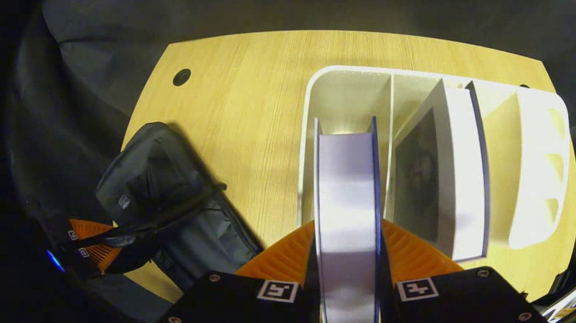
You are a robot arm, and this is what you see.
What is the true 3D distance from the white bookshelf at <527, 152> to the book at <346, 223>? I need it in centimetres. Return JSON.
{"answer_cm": 26.3}

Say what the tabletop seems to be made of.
It seems to be made of light wood.

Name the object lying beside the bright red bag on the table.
The bag is black, not red.

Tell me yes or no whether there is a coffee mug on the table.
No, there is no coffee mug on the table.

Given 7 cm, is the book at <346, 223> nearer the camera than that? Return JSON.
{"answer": false}

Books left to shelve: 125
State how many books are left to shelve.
125 books

